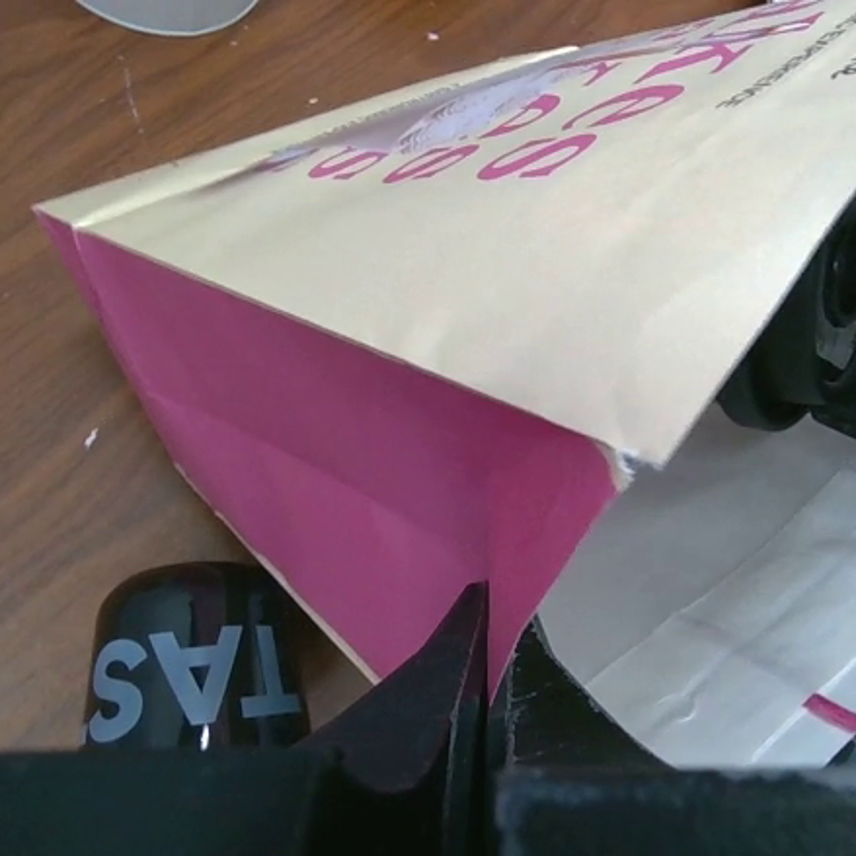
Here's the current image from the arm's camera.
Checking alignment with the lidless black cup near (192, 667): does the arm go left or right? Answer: left
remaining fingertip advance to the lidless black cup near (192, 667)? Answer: 1.5 inches
